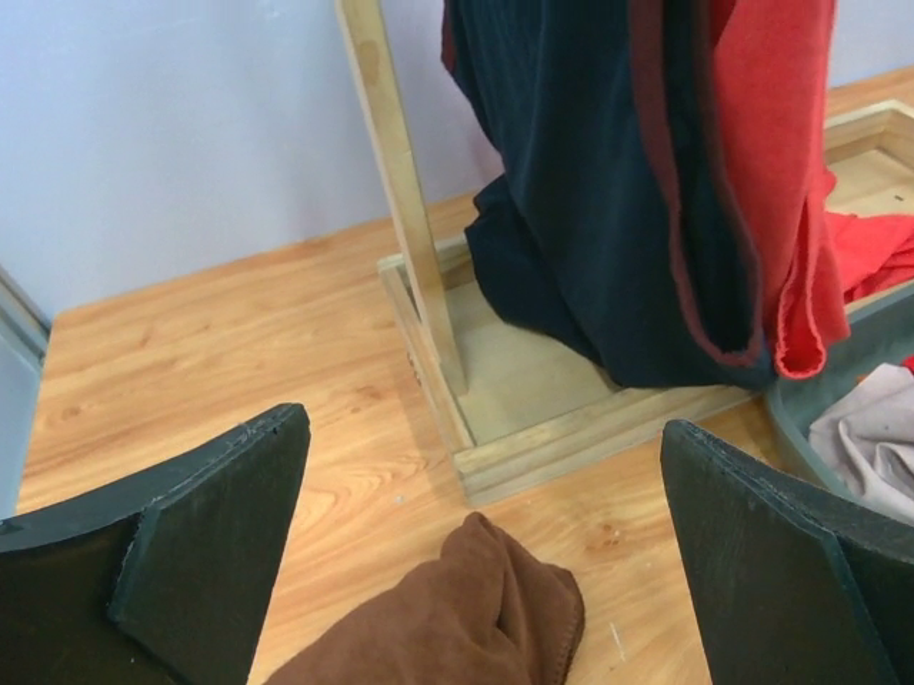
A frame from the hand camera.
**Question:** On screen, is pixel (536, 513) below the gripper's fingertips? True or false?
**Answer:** True.

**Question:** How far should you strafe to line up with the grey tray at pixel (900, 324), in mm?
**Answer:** To be in line with the grey tray at pixel (900, 324), the fingertips should slide 308 millimeters right.

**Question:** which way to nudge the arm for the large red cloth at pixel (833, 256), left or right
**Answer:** The lateral correction needed for the large red cloth at pixel (833, 256) is to the right.

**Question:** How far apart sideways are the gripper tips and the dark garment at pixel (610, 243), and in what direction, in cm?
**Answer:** The lateral offset of the dark garment at pixel (610, 243) from the gripper fingertips is 6.6 centimeters right.

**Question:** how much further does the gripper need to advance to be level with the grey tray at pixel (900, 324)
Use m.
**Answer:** For the fingertips to be even with the grey tray at pixel (900, 324), the arm must advance 0.233 meters.

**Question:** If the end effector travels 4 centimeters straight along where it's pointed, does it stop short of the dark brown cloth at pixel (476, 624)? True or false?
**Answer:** false

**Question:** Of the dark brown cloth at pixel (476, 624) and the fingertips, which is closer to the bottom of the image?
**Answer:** The dark brown cloth at pixel (476, 624) is closer to the bottom edge than the fingertips.

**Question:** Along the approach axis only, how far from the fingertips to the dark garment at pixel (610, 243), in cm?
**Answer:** Depth-wise, along the approach, the dark garment at pixel (610, 243) lies in front of the fingers by 18.1 centimeters.

